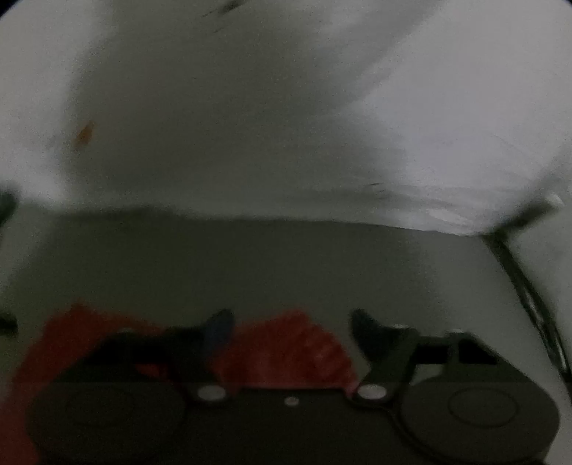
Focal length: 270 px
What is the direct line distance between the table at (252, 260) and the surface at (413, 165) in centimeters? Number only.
24.0
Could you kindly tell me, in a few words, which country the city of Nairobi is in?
Nairobi is in Kenya.
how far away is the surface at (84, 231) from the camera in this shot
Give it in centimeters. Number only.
37.9
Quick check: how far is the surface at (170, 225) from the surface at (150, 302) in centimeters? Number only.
14.2
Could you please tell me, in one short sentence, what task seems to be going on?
The gripper seems to be handling or reaching for a piece of red fabric.
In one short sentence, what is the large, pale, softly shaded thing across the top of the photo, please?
It looks like a pale, creased sheet or covering, though it is too blurry to be certain.
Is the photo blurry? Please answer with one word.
Yes
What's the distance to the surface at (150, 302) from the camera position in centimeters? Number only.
27.9
